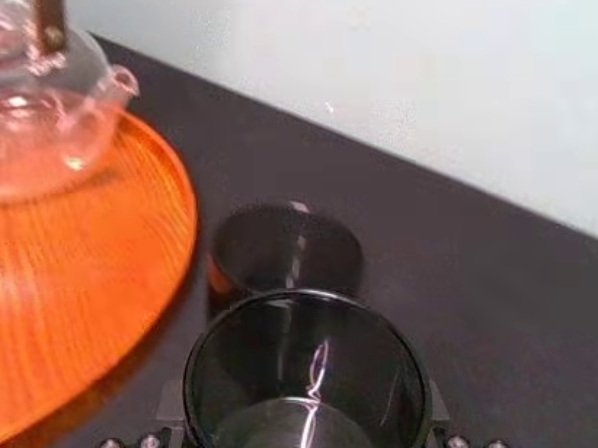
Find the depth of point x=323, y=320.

19.2 cm

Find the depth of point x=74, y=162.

31.9 cm

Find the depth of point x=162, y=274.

29.8 cm

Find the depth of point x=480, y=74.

38.7 cm

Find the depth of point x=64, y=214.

32.7 cm

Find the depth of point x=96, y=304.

27.6 cm

